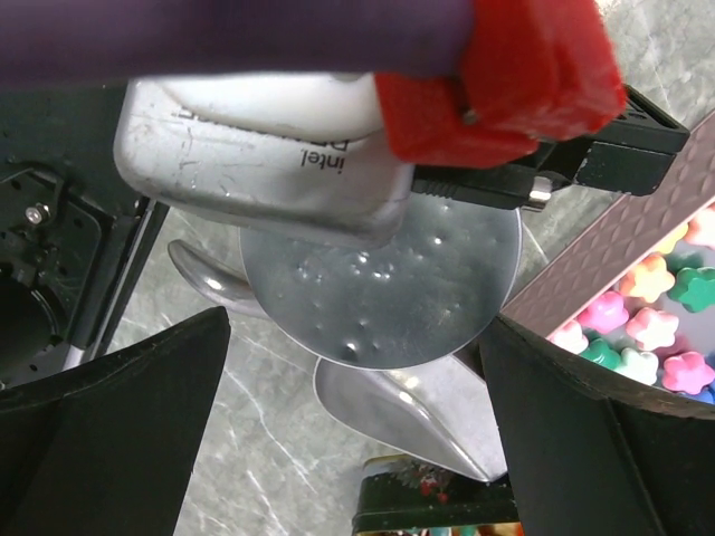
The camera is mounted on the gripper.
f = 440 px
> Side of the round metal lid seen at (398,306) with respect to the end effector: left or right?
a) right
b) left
a
